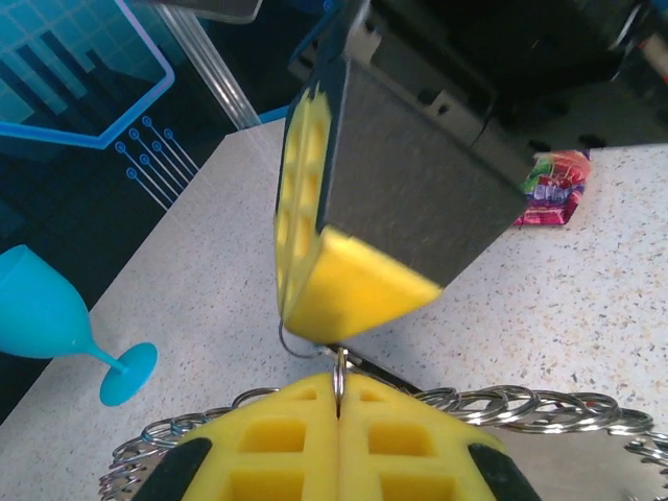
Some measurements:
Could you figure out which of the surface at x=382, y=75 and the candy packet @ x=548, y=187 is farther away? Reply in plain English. Depth comparison of the surface at x=382, y=75 and the candy packet @ x=548, y=187: the farther is the candy packet @ x=548, y=187.
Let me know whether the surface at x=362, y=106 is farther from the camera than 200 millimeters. No.
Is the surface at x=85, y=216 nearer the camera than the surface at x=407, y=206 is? No.
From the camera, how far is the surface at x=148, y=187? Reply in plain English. The estimated depth of the surface at x=148, y=187 from the camera is 682 millimeters.
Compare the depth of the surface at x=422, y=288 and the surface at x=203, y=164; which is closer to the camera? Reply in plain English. Weighing the surface at x=422, y=288 against the surface at x=203, y=164 for camera distance, the nearer is the surface at x=422, y=288.
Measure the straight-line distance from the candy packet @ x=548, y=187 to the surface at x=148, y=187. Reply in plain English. The real-world distance between the candy packet @ x=548, y=187 and the surface at x=148, y=187 is approximately 604 millimeters.
